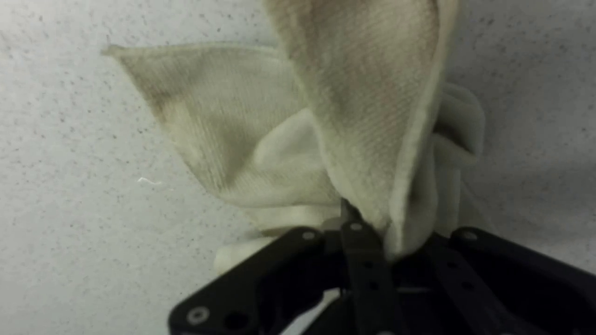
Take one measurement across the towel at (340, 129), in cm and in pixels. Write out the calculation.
Real size ~ 16.3 cm
Edges: (171, 141), (483, 119)
Apparent size = sqrt((483 - 171)**2 + (141 - 119)**2) = 313 px
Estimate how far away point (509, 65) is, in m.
0.163
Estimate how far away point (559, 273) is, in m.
0.099
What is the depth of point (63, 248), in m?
0.244
